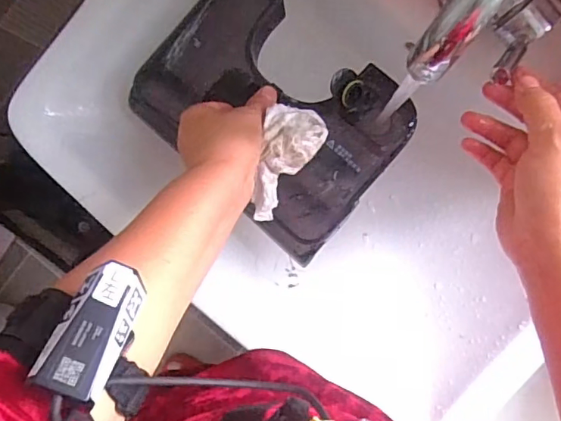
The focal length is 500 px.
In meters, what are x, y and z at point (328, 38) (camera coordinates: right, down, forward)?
(0.060, -0.212, 0.617)

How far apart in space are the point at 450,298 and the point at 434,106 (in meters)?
0.229

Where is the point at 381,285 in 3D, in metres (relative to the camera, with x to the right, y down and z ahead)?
(0.119, 0.088, 0.588)

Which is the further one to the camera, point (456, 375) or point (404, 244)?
point (404, 244)

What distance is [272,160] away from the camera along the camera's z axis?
437 mm

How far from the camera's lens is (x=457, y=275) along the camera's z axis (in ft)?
1.865

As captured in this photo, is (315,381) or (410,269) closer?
(315,381)

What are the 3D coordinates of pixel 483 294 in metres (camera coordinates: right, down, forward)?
(0.220, 0.091, 0.543)

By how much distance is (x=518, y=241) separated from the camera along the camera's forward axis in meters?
0.332

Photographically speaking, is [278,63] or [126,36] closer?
[126,36]

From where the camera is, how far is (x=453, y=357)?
1.723 feet

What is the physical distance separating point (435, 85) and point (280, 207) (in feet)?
0.878

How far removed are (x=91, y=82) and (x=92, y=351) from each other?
0.388m

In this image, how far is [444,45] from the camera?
0.273 meters

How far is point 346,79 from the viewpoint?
439 millimetres

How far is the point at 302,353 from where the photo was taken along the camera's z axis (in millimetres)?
531

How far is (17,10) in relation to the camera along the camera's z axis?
3.150ft

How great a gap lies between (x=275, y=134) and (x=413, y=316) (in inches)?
10.73

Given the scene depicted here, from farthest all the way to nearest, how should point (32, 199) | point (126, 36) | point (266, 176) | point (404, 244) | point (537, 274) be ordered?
point (32, 199)
point (404, 244)
point (126, 36)
point (266, 176)
point (537, 274)

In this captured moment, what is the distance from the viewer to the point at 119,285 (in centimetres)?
26.0

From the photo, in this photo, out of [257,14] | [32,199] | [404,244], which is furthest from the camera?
[32,199]

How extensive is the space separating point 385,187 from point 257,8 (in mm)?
267

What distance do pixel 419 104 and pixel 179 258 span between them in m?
0.401
